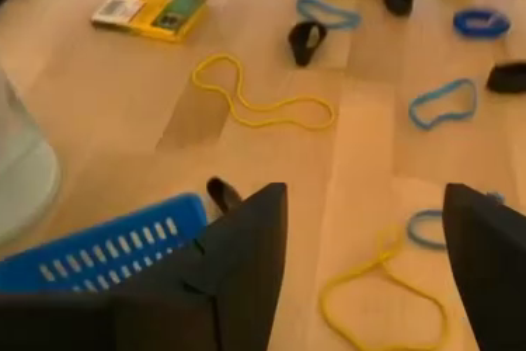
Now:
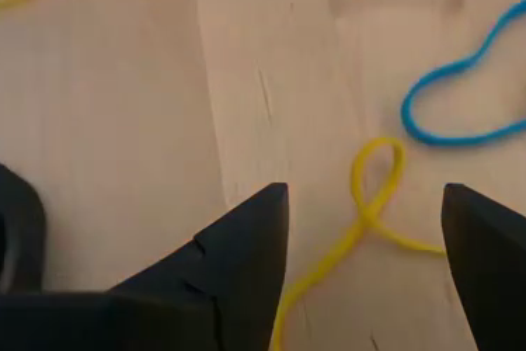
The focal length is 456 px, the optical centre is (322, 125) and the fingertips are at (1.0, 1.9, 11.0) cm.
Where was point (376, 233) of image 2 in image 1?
[380, 268]
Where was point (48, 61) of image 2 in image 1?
[264, 155]
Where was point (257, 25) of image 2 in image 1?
[356, 169]
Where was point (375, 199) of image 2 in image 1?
[385, 254]
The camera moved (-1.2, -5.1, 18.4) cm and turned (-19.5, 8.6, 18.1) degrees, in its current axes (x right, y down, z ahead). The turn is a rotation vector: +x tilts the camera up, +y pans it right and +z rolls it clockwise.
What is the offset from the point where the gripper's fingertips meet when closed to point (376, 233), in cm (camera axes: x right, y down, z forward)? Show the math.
In image 1: (380, 268)
Lens distortion: small
Corrected for the turn = (380, 268) rotated by (19.5, -8.6, -18.1) degrees = (326, 97)
Shift in y = 97 − 233 = -136 px
Pixels from centre = 97 − 125 = -28 px
Depth = (focal length × move down − pixels from centre × move ahead) ÷ shift = (456 × (-5.1) − (-28) × 18.4) ÷ (-136) = (-2325.6 − (-515.2)) ÷ (-136) = -1810.4 ÷ (-136) = 13.3 cm
Right of the camera = (x − centre x) × depth ÷ focal length = (376 − 322) × 13.3 ÷ 456 = 1.6 cm
Down from the camera = (y − centre y) × depth ÷ focal length = (233 − 125) × 13.3 ÷ 456 = 3.2 cm
From the fingertips = (right, down, depth) − fingertips = (1.6, 3.2, 13.3) − (1.0, 1.9, 11.0) = (0.6, 1.3, 2.3) cm
If I closed now, would that point be between the fingertips? no
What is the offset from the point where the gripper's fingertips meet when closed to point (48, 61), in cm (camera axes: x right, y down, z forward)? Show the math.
In image 1: (264, 155)
Lens distortion: small
Corrected for the turn = (264, 155) rotated by (19.5, -8.6, -18.1) degrees = (178, 27)
Shift in x = 178 − 48 = 130 px
Pixels from centre = 178 − 322 = -144 px
Depth = (focal length × move right − pixels from centre × move ahead) ÷ shift = (456 × (-1.2) − (-144) × 18.4) ÷ 130 = (-547.2 − (-2649.6)) ÷ 130 = 2102.4 ÷ 130 = 16.2 cm
Right of the camera = (x − centre x) × depth ÷ focal length = (48 − 322) × 16.2 ÷ 456 = -9.7 cm
Down from the camera = (y − centre y) × depth ÷ focal length = (61 − 125) × 16.2 ÷ 456 = -2.3 cm
From the fingertips = (right, down, depth) − fingertips = (-9.7, -2.3, 16.2) − (1.0, 1.9, 11.0) = (-10.7, -4.2, 5.2) cm
If I closed now, would that point be between the fingertips? no
